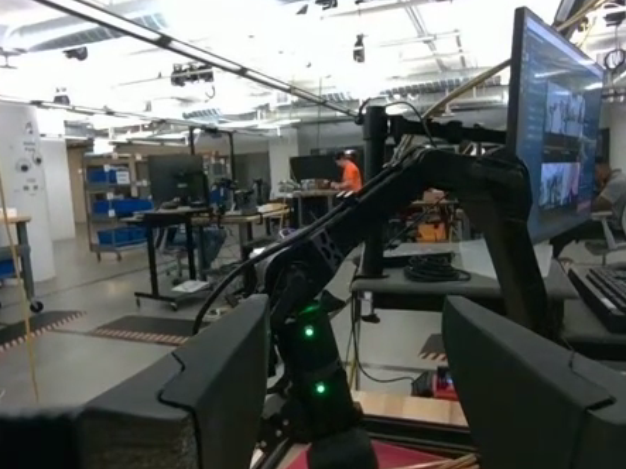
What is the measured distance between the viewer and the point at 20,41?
4690 mm

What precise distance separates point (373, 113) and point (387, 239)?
28.9 centimetres

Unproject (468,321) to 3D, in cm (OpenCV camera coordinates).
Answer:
(3.0, 1.7, 8.9)

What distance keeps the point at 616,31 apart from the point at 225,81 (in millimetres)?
4562

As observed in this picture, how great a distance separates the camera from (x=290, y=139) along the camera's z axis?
5.856 metres

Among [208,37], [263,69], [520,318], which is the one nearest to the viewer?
[520,318]

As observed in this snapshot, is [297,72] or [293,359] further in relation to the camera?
[297,72]

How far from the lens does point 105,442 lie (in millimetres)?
36

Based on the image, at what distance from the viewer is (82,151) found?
241.43 inches

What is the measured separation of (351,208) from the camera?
455 mm

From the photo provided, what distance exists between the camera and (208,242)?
16.170 ft

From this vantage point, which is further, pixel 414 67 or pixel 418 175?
pixel 414 67

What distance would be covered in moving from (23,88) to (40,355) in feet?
11.893

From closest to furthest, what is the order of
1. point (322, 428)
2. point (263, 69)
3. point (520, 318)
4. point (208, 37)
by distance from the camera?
point (322, 428) → point (520, 318) → point (208, 37) → point (263, 69)

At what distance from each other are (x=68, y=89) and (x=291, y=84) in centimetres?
277.8

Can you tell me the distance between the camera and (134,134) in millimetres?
5905

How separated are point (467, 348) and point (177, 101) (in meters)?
6.219

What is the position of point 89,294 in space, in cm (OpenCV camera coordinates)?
(-241.2, 64.9, 494.0)

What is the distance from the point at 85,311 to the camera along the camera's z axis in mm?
4349

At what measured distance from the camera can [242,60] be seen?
528.1 centimetres

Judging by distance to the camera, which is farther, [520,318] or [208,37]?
[208,37]

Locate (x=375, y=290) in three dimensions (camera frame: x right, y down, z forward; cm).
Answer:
(13.9, 12.5, 102.6)

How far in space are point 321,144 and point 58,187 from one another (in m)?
3.474
